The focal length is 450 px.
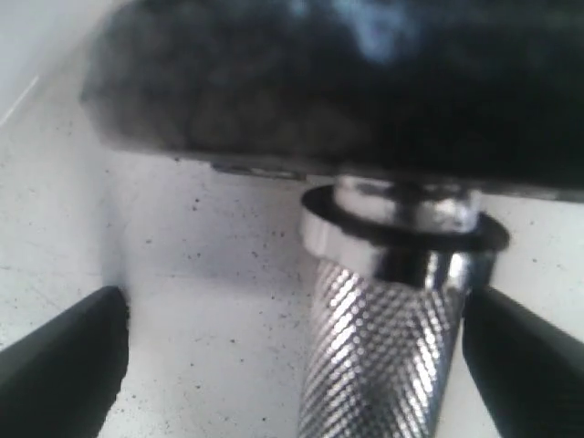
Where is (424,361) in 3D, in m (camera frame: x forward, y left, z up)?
(0.079, -0.024, -0.029)

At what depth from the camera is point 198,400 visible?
0.140 metres

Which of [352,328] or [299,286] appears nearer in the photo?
[352,328]

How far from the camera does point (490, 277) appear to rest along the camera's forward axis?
13.3 centimetres

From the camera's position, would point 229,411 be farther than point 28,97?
Yes

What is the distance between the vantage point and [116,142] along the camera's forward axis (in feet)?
0.363

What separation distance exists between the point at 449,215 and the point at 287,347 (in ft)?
0.270

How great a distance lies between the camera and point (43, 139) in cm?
11.4

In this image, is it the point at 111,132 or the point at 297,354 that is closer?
the point at 111,132

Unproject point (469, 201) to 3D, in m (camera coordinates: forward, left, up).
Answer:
(0.073, -0.029, 0.000)

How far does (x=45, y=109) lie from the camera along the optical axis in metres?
0.112

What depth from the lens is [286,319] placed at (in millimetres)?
134

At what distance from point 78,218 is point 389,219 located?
0.293 feet

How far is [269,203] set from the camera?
12.3 cm

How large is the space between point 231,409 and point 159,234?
61 millimetres

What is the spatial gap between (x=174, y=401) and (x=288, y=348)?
0.128 feet

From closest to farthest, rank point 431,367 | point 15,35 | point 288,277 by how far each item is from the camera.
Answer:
point 431,367, point 15,35, point 288,277

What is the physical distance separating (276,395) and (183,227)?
6.1 centimetres

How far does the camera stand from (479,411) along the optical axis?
147 mm

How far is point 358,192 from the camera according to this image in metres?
0.074

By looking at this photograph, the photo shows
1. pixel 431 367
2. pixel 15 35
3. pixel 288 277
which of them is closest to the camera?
pixel 431 367

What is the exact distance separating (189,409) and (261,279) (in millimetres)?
49

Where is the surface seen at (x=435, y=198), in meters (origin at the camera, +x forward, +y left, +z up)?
(0.070, -0.023, 0.000)
